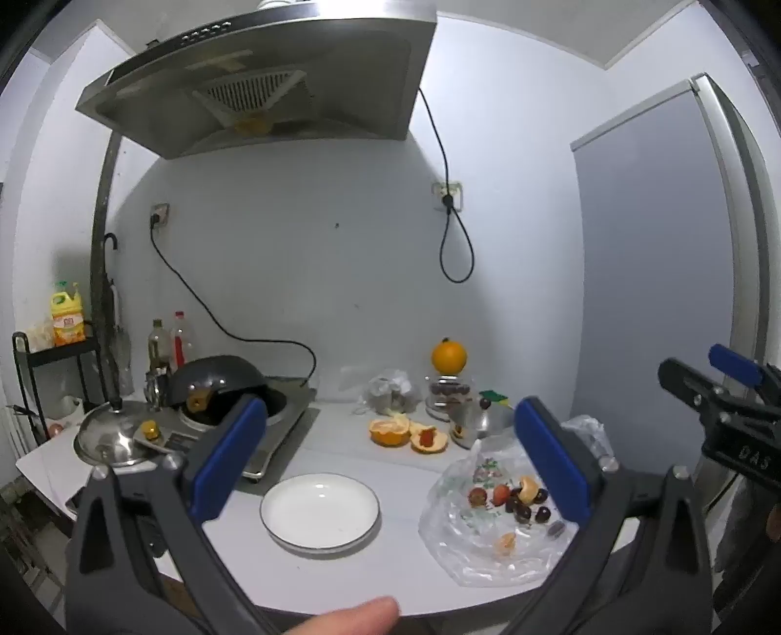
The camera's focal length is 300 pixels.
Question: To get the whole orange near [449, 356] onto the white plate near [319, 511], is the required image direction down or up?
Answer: down

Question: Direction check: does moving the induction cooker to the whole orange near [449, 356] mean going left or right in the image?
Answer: right

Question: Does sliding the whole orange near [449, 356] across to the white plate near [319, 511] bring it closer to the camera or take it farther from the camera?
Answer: closer

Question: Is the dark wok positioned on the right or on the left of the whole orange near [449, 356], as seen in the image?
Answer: left

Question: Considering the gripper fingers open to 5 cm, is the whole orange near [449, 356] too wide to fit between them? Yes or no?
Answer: yes

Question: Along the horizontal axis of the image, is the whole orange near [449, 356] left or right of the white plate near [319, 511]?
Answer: right

